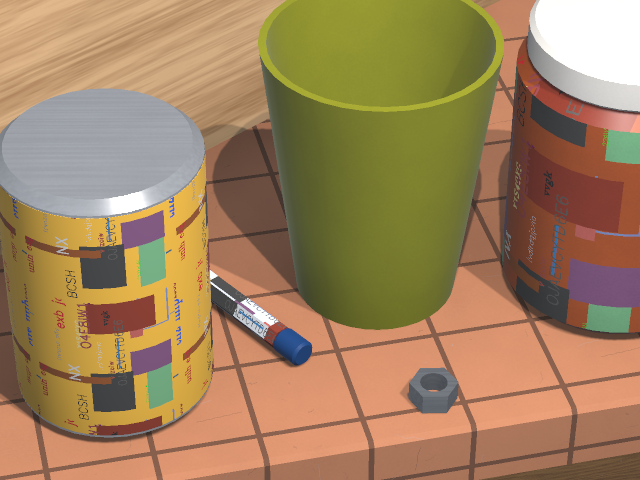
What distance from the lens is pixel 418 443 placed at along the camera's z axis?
74.0cm

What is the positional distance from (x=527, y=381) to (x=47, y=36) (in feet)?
0.75

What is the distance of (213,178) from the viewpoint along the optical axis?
86.2cm

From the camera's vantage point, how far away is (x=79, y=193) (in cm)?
67.1

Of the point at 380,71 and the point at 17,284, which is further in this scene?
the point at 380,71

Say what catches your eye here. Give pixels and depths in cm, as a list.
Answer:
- nut (433, 382): 75.5 cm
- cup (378, 163): 72.1 cm

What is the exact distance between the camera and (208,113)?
86.8 cm

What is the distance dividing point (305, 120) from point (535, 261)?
0.378 ft

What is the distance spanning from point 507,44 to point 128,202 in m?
0.33

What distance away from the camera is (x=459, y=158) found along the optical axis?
2.413ft

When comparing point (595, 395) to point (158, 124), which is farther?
point (595, 395)

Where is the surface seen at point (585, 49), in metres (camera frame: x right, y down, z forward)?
(0.096, -0.069, 0.722)

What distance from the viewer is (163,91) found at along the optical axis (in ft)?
2.76

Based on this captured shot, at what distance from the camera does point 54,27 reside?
781 millimetres

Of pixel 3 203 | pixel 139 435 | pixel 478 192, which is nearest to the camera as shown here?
pixel 3 203

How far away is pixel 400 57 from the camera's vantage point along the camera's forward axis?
78.8 centimetres

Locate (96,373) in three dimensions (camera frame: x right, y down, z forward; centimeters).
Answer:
(-7.9, 4.7, 71.2)

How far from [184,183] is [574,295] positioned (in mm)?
173
